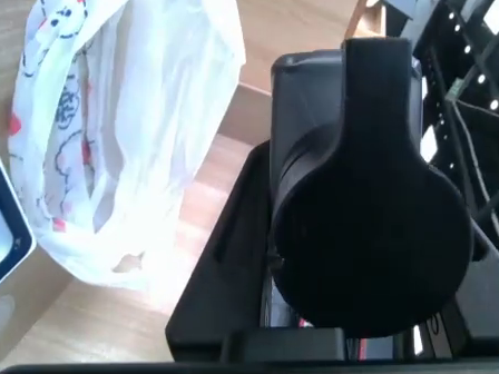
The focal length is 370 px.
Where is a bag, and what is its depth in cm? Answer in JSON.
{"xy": [134, 118], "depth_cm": 43.7}
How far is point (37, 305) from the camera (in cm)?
44.9
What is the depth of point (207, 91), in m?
0.406
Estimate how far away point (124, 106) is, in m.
0.428
